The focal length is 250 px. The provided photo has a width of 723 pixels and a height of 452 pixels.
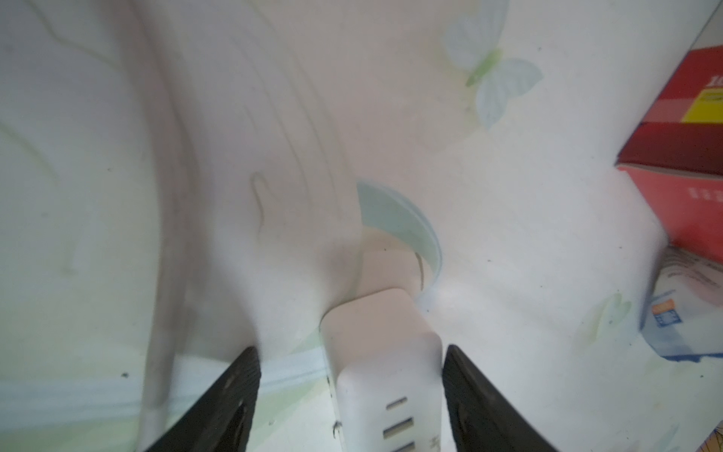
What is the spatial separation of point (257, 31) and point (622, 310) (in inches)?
10.41

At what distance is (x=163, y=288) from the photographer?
0.079 metres

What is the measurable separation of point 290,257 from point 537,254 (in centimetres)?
12.5

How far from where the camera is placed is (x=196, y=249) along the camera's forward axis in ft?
0.258

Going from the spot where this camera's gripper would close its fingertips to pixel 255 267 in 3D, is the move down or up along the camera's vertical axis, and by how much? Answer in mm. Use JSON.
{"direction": "up", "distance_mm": 35}

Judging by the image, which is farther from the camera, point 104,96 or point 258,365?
point 258,365

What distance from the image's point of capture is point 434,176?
0.098m

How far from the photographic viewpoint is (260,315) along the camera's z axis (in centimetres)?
9.2

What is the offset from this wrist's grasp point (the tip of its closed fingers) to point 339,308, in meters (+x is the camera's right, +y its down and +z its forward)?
(-0.006, -0.017, 0.004)

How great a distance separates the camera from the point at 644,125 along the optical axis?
12.3 cm

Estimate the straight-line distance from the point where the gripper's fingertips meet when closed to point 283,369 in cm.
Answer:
3.0

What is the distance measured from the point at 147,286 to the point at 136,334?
1.7 cm

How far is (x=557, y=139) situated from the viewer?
0.112 metres

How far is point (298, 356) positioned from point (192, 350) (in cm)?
3.8

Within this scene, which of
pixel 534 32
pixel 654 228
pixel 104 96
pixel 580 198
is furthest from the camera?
pixel 654 228

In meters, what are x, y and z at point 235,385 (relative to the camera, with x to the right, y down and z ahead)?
(-0.035, 0.047, 0.076)

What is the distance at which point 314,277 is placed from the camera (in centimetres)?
9.4

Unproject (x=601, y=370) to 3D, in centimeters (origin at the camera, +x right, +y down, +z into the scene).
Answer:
(19.4, 11.1, 19.8)

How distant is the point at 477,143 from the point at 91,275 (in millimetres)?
134

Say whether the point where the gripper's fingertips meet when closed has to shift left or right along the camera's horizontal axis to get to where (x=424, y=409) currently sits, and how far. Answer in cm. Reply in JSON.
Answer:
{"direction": "right", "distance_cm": 2.6}

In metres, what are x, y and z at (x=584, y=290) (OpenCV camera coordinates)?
(0.142, 0.041, 0.155)

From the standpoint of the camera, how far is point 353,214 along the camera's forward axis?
0.092 metres

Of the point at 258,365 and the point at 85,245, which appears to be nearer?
the point at 85,245

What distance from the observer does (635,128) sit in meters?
0.125

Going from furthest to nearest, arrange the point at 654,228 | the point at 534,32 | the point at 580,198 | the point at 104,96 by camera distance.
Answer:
1. the point at 654,228
2. the point at 580,198
3. the point at 534,32
4. the point at 104,96

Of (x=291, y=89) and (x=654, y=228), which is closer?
(x=291, y=89)

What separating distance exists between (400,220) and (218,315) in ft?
0.237
